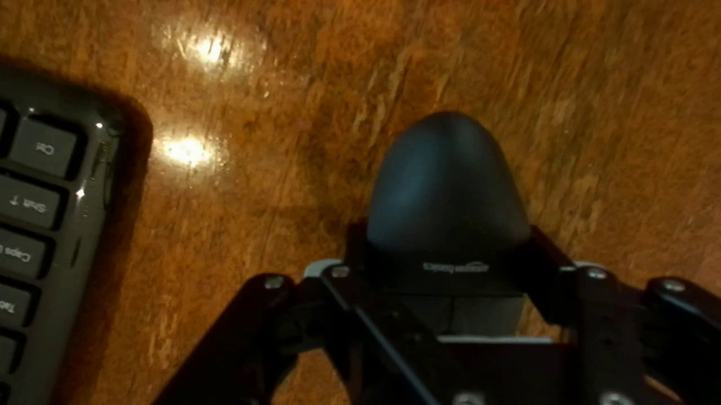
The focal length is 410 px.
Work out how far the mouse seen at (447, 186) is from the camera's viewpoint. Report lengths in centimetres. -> The depth of the mouse seen at (447, 186) is 14.2 centimetres.
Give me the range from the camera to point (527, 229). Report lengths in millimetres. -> The depth of point (527, 229) is 150 millimetres.
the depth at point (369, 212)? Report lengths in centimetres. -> Seen from the camera, point (369, 212) lies at a depth of 15.5 centimetres.
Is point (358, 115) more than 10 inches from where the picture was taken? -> no
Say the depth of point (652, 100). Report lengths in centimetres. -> Measured from the camera, point (652, 100) is 16.3 centimetres away.
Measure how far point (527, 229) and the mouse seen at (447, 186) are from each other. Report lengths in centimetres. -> Straight-line distance, point (527, 229) to the mouse seen at (447, 186): 3.5 centimetres.
